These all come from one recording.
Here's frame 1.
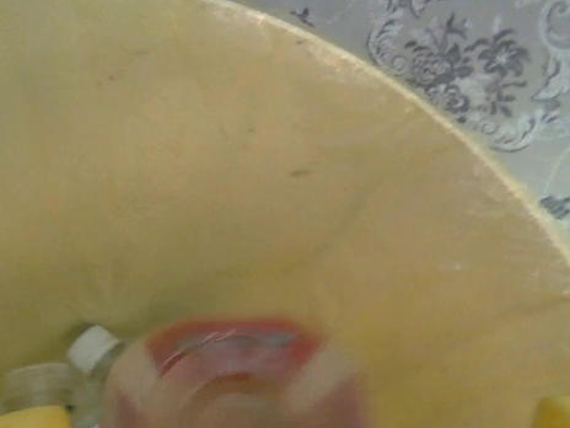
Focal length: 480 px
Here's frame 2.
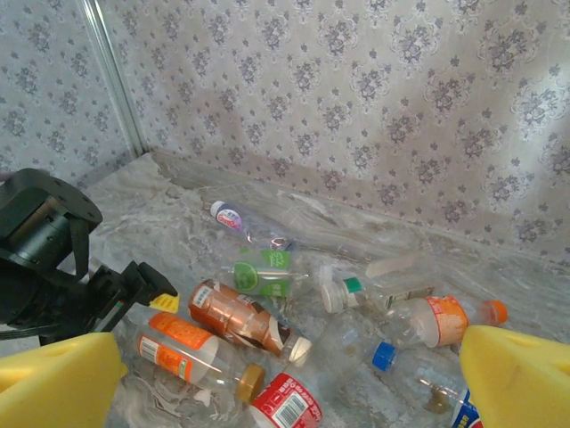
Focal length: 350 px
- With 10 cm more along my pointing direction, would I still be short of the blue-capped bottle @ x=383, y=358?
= Yes
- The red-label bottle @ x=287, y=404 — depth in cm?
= 33.6
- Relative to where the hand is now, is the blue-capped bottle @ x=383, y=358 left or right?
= right
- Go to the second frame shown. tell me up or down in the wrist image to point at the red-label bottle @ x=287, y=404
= down
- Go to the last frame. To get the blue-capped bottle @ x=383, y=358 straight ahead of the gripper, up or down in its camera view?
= down
